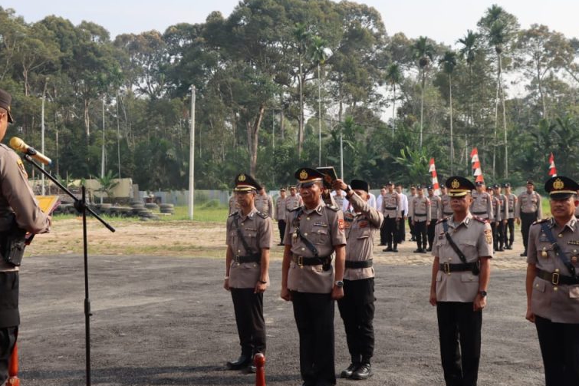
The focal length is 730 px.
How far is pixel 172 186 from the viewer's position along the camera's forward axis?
67.6 m

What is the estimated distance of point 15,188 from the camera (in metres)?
3.89

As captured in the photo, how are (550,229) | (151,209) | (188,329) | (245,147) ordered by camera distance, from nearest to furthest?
(550,229), (188,329), (151,209), (245,147)

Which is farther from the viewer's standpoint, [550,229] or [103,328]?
[103,328]

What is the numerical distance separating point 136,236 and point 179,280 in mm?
13967

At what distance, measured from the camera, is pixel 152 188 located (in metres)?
67.3

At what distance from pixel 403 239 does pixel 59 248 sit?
1129 cm

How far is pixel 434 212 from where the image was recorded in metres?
22.0

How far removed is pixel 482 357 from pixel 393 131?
1947 inches

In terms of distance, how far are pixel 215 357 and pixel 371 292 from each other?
71.4 inches

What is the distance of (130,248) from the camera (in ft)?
76.2

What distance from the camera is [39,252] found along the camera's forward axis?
70.6ft

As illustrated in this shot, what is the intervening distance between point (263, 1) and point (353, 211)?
61894 mm

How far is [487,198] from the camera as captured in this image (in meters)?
20.8

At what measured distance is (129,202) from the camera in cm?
4996

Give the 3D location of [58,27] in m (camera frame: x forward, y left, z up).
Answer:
(76.49, 24.54, 17.62)

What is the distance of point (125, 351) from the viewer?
314 inches

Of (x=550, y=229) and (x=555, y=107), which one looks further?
(x=555, y=107)

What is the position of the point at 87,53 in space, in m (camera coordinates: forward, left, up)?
(76.91, 21.61, 14.91)

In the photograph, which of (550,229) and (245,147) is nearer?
(550,229)

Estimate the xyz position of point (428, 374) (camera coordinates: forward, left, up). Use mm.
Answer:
(7061, -1335, -1743)

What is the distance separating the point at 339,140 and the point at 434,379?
48727 millimetres

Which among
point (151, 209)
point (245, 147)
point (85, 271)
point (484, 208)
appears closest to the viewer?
point (85, 271)
